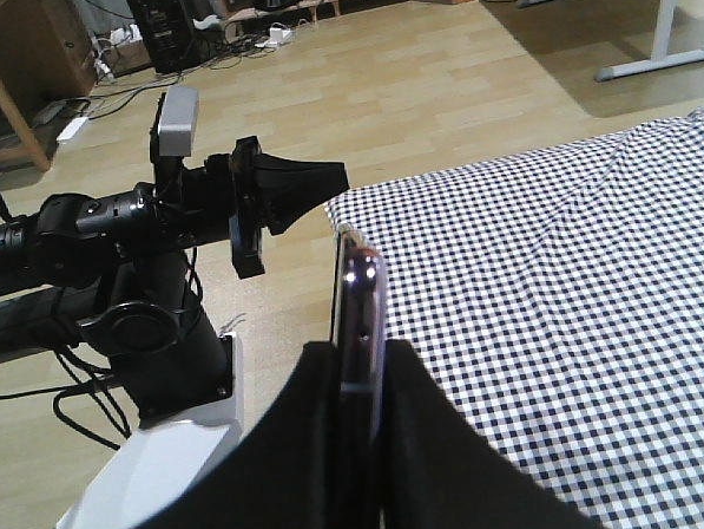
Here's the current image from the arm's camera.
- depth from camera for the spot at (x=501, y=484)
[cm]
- 7.1 cm
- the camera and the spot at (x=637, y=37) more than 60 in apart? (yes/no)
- yes
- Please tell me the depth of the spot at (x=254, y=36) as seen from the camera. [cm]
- 347.0 cm
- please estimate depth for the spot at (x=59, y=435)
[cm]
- 158.4 cm
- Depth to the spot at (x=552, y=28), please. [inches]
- 113.9 in
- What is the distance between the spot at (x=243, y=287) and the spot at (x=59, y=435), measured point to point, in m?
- 0.640 m
